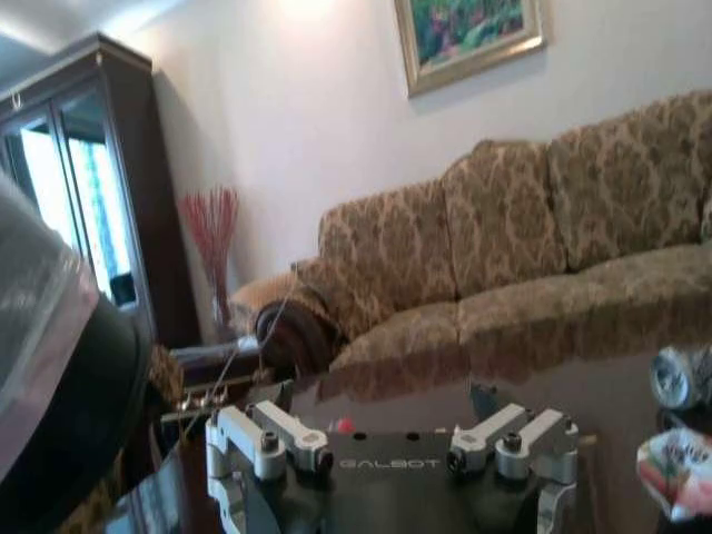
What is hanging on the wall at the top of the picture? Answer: It is a painting in a gold-coloured frame.
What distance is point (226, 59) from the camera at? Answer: Point (226, 59) sits about 8.3 ft away.
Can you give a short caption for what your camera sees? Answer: Robot gripper over a living room table
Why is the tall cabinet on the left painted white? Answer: The tall cabinet isn't white; it is dark brown with glass doors.
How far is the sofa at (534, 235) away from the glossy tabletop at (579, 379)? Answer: 4.2 ft or so.
